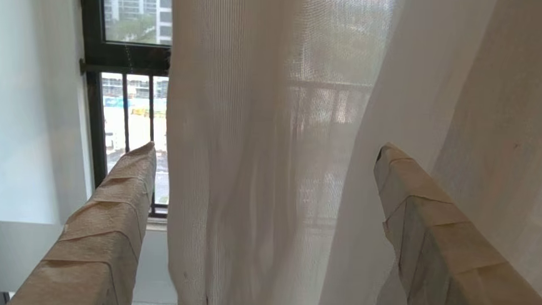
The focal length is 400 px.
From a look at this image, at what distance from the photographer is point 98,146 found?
184.5 centimetres

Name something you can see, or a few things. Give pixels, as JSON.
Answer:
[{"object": "sheer", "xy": [264, 231]}]

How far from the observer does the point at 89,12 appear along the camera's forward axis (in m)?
1.644

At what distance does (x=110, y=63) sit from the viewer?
172.4 centimetres

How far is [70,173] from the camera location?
1.757 m

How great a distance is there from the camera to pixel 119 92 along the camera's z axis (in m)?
1.766

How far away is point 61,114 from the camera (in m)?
1.658

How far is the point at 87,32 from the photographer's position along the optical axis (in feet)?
5.474

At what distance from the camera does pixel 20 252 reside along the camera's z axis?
12.45 inches

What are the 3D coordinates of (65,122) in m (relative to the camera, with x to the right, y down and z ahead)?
(-0.888, -0.130, 1.684)
